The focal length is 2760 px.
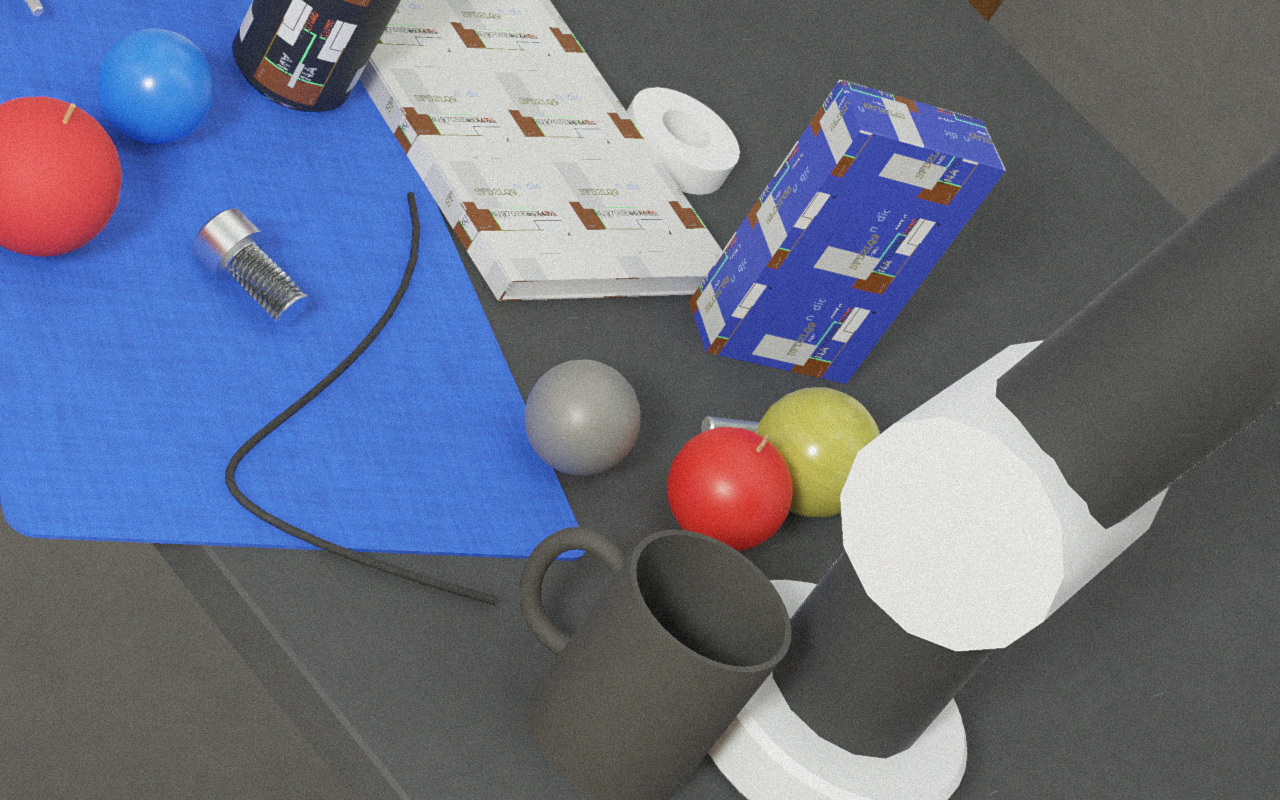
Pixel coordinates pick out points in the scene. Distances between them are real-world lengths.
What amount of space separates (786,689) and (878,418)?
0.298 metres

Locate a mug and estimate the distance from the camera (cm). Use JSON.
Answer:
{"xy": [639, 678], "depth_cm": 116.6}

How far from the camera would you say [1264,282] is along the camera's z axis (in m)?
1.067

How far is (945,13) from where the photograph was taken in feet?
6.285

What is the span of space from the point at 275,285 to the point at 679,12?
0.506 meters

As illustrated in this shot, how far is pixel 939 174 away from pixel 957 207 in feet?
0.093

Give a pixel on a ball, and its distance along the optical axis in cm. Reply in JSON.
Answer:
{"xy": [155, 86], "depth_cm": 133.7}

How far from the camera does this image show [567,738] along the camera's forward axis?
1.199 metres

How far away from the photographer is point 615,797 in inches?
47.49

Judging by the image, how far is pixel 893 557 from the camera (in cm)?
118.0

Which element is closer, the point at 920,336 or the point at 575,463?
the point at 575,463

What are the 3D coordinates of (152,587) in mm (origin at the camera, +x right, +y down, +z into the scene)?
(-381, 147, 2153)

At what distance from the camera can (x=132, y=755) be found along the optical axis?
6.643ft

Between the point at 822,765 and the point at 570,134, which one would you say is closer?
the point at 822,765

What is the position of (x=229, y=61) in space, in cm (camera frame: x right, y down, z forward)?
(-21.8, -17.9, 146.0)

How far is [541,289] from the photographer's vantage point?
1.442 metres

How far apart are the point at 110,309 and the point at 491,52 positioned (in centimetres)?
36.3

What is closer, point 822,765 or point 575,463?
point 822,765

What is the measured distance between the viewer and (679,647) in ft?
3.774
